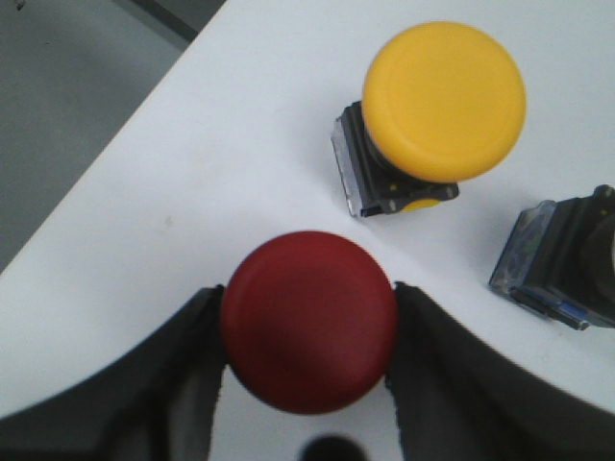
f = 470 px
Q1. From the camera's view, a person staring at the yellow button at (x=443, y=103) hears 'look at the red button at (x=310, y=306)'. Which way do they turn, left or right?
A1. left

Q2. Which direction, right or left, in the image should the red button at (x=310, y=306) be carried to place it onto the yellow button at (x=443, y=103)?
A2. right

